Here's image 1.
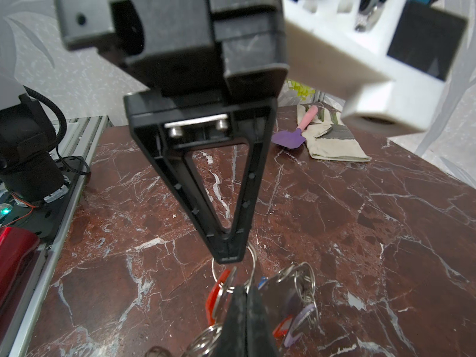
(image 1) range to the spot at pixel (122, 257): 26.9 cm
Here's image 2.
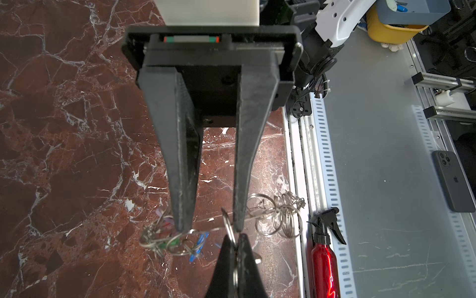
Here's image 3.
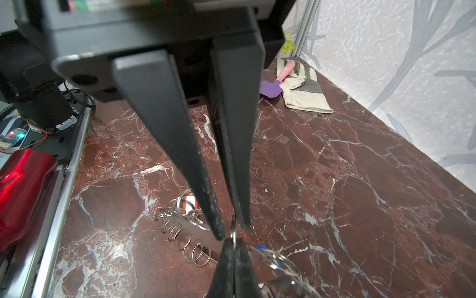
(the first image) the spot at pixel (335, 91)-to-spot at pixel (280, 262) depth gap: 16.0 cm
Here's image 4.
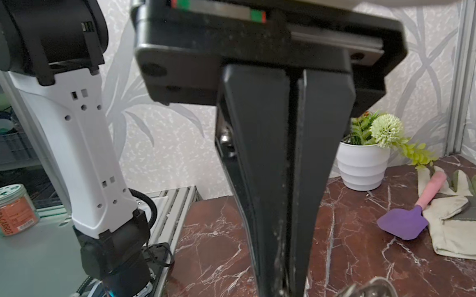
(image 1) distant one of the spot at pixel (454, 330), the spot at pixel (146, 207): the spot at pixel (146, 207)
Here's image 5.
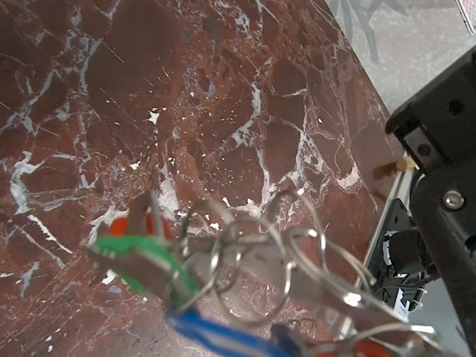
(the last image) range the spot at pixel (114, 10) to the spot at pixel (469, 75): 33.5 cm
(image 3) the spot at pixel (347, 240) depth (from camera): 25.1 cm
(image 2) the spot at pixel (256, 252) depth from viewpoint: 34.0 cm
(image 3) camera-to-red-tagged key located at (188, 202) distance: 24.4 cm
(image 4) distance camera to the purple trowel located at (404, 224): 45.7 cm
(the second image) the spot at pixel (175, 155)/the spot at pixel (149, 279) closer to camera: the spot at pixel (175, 155)
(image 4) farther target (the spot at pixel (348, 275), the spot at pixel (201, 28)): the spot at pixel (348, 275)
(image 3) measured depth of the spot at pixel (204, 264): 21.1 cm
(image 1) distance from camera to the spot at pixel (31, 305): 22.6 cm
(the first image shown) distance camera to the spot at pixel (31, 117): 27.4 cm
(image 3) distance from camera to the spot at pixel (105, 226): 22.5 cm
